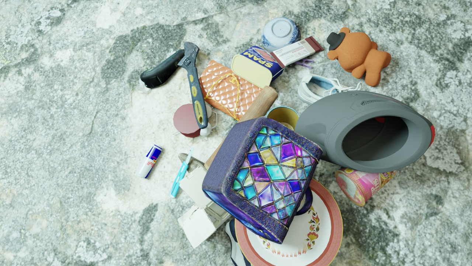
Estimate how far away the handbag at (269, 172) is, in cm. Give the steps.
Opposite edges: (285, 126), (238, 220)
Real size across the view ≈ 21.4 cm
Size in the image = √((285 - 238)² + (220 - 126)²) = 105 px
Focal length ≈ 340 px
Depth = focal length · real size / size in the image = 340 · 21.4 / 105 = 69.3 cm
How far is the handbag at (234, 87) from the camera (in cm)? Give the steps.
Opposite edges: (201, 75), (251, 104)
Real size across the view ≈ 15.6 cm
Size in the image = √((251 - 201)² + (104 - 75)²) = 58 px
Depth = focal length · real size / size in the image = 340 · 15.6 / 58 = 91.4 cm
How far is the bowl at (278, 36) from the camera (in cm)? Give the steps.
Opposite edges: (261, 41), (297, 26)
Real size across the view ≈ 10.8 cm
Size in the image = √((297 - 261)² + (41 - 26)²) = 39 px
Depth = focal length · real size / size in the image = 340 · 10.8 / 39 = 94.2 cm
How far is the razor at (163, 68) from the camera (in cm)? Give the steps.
Opposite edges: (140, 78), (184, 51)
Real size across the view ≈ 14.6 cm
Size in the image = √((184 - 140)² + (78 - 51)²) = 52 px
Depth = focal length · real size / size in the image = 340 · 14.6 / 52 = 95.5 cm
